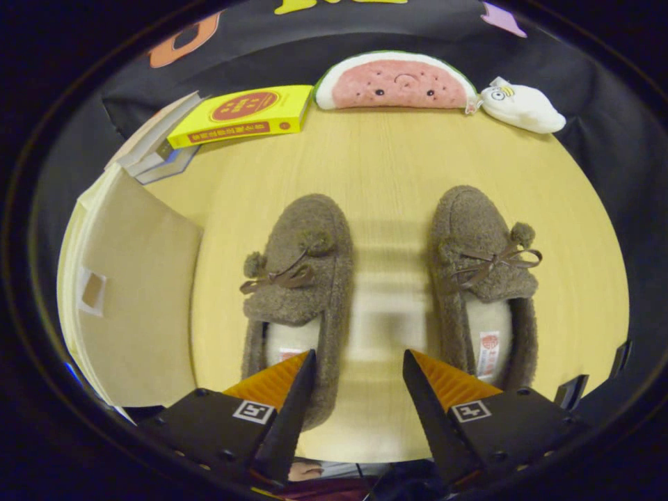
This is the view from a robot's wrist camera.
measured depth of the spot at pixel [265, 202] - 26.7cm
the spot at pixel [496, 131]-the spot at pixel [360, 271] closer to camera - the spot at pixel [360, 271]
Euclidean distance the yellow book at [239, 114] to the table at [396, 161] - 30.1cm
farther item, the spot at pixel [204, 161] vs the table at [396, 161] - the spot at pixel [204, 161]
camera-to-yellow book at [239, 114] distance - 30.2cm
